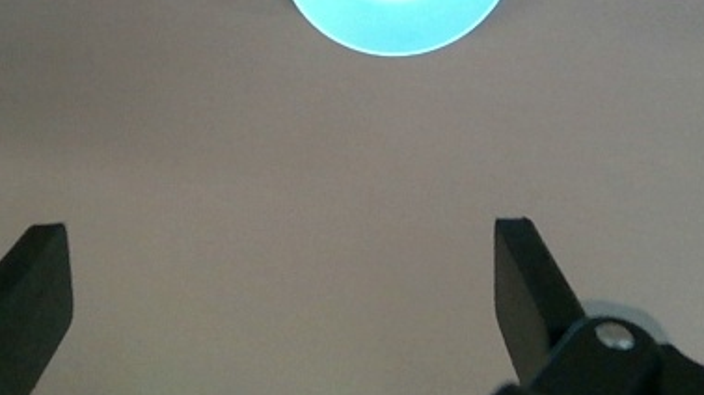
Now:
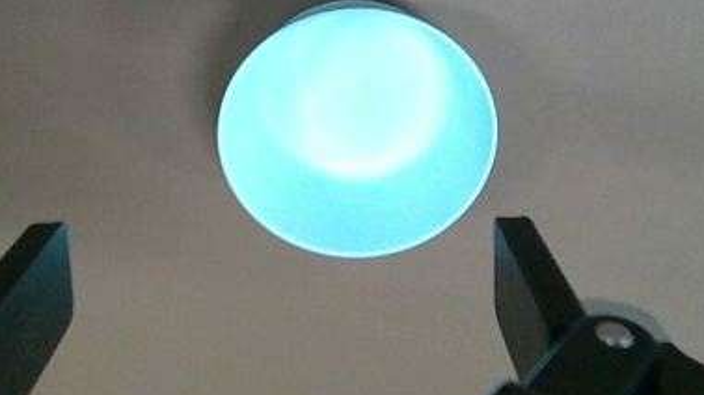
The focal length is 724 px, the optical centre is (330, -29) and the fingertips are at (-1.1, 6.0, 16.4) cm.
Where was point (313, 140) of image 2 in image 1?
out of view
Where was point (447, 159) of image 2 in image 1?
out of view
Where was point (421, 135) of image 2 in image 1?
out of view
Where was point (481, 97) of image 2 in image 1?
out of view
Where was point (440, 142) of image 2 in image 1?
out of view
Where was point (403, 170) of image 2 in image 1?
out of view
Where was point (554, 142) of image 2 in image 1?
out of view
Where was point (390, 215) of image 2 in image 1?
[431, 23]
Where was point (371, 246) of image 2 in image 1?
[418, 45]
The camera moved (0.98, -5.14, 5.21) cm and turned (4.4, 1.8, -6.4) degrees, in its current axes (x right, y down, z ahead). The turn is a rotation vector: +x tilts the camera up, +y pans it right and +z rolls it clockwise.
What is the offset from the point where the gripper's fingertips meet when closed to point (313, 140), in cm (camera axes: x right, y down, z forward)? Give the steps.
In image 1: out of view, so can't triangulate
Depth by eye ~ 35.3 cm
Right of the camera = (x - centre x) * depth / focal length = (313 - 330) * 35.3 / 724 = -0.8 cm
Down from the camera = (y - centre y) * depth / focal length = (140 - (-29)) * 35.3 / 724 = 8.2 cm
Offset = (right, down, depth) - fingertips = (-0.8, 8.2, 35.3) - (-1.1, 6.0, 16.4) = (0.3, 2.2, 18.9) cm
Between the fingers? no
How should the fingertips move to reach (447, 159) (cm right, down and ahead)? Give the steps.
In image 1: out of view, so can't triangulate
Depth by eye ~ 33.3 cm
Right of the camera = (x - centre x) * depth / focal length = (447 - 330) * 33.3 / 724 = 5.4 cm
Down from the camera = (y - centre y) * depth / focal length = (159 - (-29)) * 33.3 / 724 = 8.6 cm
Offset = (right, down, depth) - fingertips = (5.4, 8.6, 33.3) - (-1.1, 6.0, 16.4) = (6.5, 2.6, 16.9) cm
Between the fingers? no
